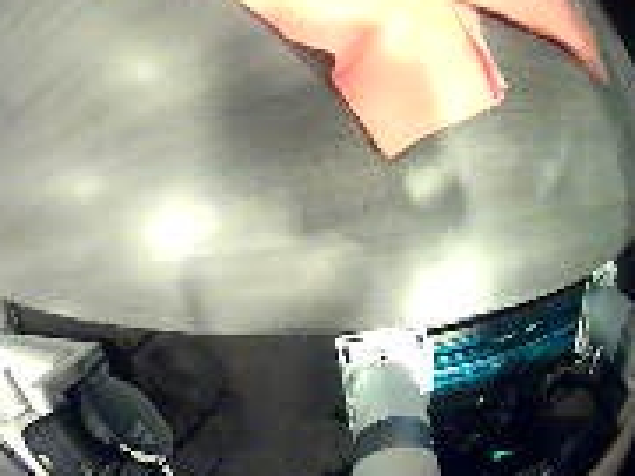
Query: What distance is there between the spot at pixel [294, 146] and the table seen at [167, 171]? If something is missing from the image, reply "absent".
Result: 141 mm
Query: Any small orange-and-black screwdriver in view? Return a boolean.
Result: false
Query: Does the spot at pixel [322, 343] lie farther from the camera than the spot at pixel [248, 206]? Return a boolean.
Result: true
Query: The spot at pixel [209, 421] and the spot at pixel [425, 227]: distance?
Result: 1810 mm
